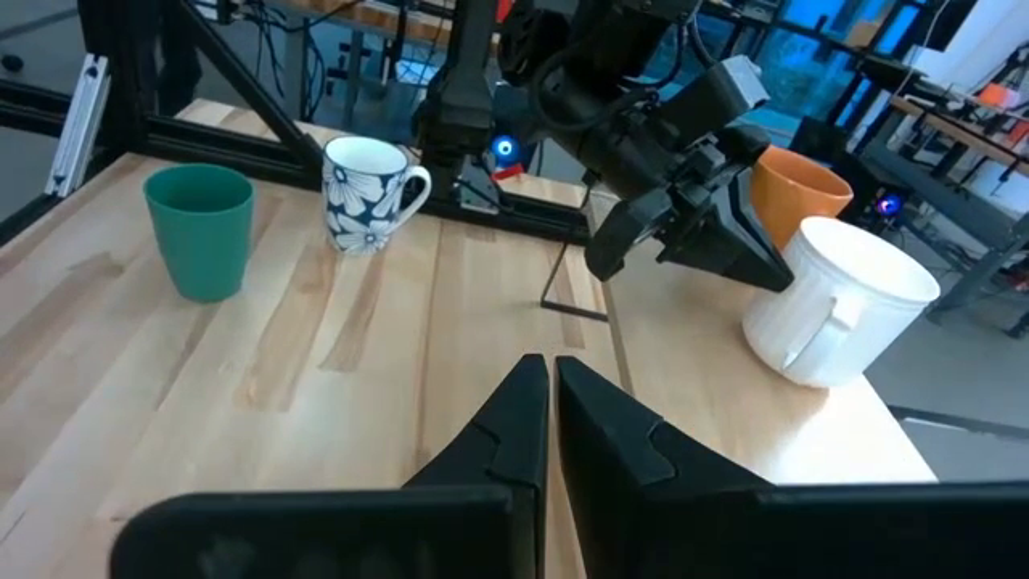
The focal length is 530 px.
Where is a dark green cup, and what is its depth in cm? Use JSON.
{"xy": [198, 193], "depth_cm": 45.2}
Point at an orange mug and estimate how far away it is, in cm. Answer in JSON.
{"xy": [798, 190], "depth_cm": 38.2}
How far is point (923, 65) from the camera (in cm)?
342.2
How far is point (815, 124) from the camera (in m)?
4.017
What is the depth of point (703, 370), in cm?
33.8
